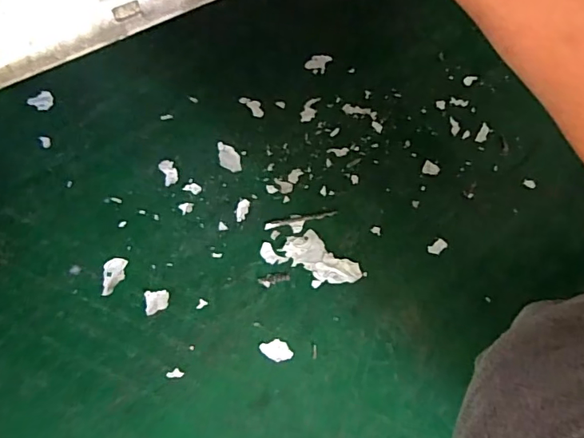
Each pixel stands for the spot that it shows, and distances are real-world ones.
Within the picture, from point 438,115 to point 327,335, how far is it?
37.6 centimetres

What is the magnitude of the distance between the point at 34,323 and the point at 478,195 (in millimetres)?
597

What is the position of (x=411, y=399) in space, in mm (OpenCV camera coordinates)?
(131, 197, 543)

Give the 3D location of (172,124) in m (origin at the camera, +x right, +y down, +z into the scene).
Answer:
(-0.183, -0.145, 0.764)

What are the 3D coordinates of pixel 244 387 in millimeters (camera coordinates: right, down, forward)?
(-53, 191, 568)

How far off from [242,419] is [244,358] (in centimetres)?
6.7

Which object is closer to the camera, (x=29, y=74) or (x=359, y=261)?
(x=29, y=74)

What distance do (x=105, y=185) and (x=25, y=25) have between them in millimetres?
388

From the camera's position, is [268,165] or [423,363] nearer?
[423,363]

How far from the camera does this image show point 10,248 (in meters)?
0.68

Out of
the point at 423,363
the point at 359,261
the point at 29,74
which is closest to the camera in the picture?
the point at 29,74

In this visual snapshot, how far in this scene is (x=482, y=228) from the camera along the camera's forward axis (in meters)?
0.65

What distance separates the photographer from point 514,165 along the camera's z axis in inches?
27.19

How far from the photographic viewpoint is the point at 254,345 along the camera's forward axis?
0.59m

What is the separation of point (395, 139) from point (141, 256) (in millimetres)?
391

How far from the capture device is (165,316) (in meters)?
0.61

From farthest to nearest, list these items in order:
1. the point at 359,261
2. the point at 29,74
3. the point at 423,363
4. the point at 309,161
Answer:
the point at 309,161 > the point at 359,261 > the point at 423,363 > the point at 29,74

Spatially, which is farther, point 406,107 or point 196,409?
point 406,107

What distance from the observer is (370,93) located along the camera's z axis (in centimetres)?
77.1

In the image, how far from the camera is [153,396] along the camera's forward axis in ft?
1.87

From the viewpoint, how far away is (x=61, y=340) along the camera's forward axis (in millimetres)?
606

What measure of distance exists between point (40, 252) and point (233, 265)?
0.863ft

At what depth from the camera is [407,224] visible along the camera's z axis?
2.152ft
